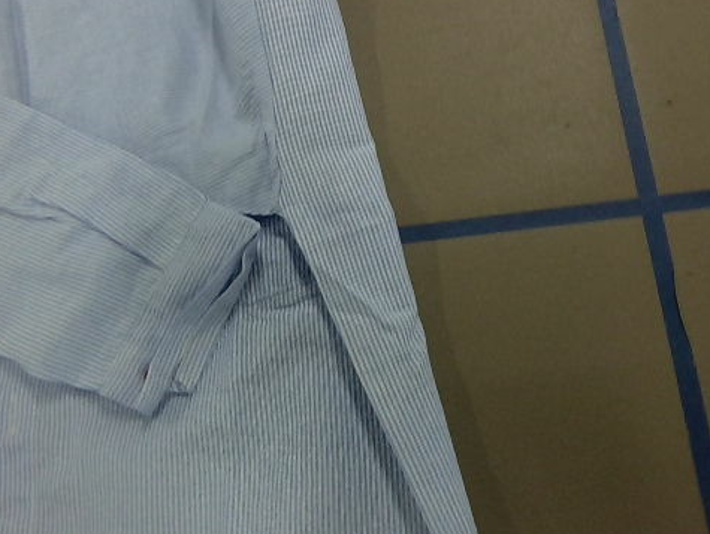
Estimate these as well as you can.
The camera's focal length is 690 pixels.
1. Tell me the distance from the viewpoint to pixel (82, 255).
0.384 m
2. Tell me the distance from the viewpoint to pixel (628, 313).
0.340 m
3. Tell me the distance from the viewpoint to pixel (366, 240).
0.352 m
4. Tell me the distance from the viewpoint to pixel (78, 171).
0.405 m
